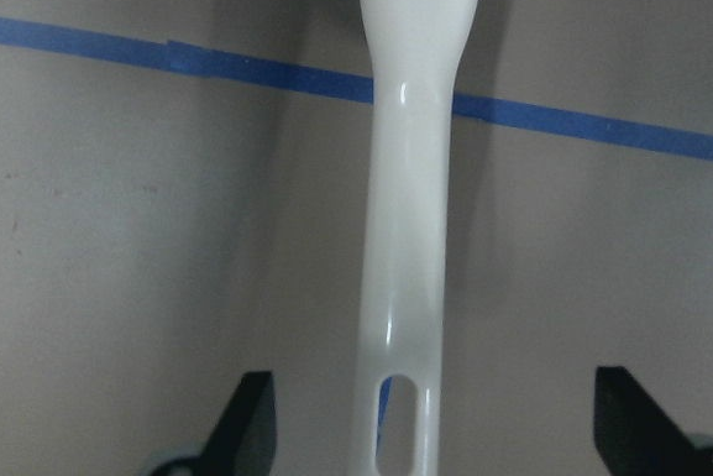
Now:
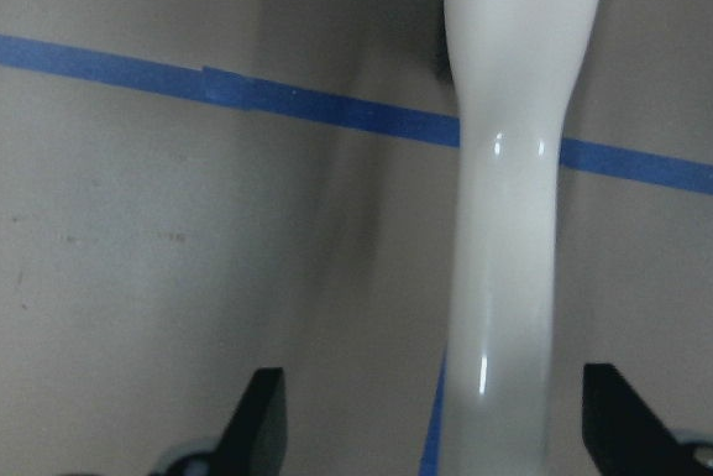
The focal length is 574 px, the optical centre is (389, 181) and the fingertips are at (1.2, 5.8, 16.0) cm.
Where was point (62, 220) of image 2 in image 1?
[49, 176]
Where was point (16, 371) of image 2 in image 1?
[13, 310]
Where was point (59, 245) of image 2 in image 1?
[48, 198]
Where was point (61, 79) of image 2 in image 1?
[44, 54]
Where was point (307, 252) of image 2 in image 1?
[262, 199]
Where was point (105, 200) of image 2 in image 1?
[87, 158]
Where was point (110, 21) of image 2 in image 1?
[85, 2]
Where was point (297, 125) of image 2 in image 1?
[251, 89]
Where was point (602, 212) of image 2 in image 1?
[516, 160]
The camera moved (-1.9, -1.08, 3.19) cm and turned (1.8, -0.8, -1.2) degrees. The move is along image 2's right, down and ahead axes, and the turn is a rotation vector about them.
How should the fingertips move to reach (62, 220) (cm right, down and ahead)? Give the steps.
In image 1: (49, 176)
Lens distortion: small
With the camera's turn undone = (49, 176) rotated by (-1.8, 0.8, 1.2) degrees = (60, 187)
Parallax in y = 187 − 220 = -33 px
Pixels from centre = 187 − 181 = 6 px
Depth = (focal length × move down − pixels from centre × move ahead) ÷ parallax = (574 × (-1.08) − 6 × 3.19) ÷ (-33) = (-619.92 − 19.14) ÷ (-33) = -639.06 ÷ (-33) = 19.4 cm
Right of the camera = (x − centre x) × depth ÷ focal length = (62 − 389) × 19.4 ÷ 574 = -11.1 cm
Down from the camera = (y − centre y) × depth ÷ focal length = (220 − 181) × 19.4 ÷ 574 = 1.3 cm
From the fingertips = (right, down, depth) − fingertips = (-11.1, 1.3, 19.4) − (1.2, 5.8, 16.0) = (-12.3, -4.5, 3.4) cm
Is that point where the fingertips would close? no
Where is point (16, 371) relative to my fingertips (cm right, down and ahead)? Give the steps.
In image 1: (13, 310)
Lens distortion: small
With the camera's turn undone = (13, 310) rotated by (-1.8, 0.8, 1.2) degrees = (19, 320)
Parallax in y = 320 − 371 = -51 px
Pixels from centre = 320 − 181 = 139 px
Depth = (focal length × move down − pixels from centre × move ahead) ÷ parallax = (574 × (-1.08) − 139 × 3.19) ÷ (-51) = (-619.92 − 443.41) ÷ (-51) = -1063.33 ÷ (-51) = 20.8 cm
Right of the camera = (x − centre x) × depth ÷ focal length = (16 − 389) × 20.8 ÷ 574 = -13.5 cm
Down from the camera = (y − centre y) × depth ÷ focal length = (371 − 181) × 20.8 ÷ 574 = 6.9 cm
From the fingertips = (right, down, depth) − fingertips = (-13.5, 6.9, 20.8) − (1.2, 5.8, 16.0) = (-14.7, 1.1, 4.8) cm
Is that point where the fingertips would close? no
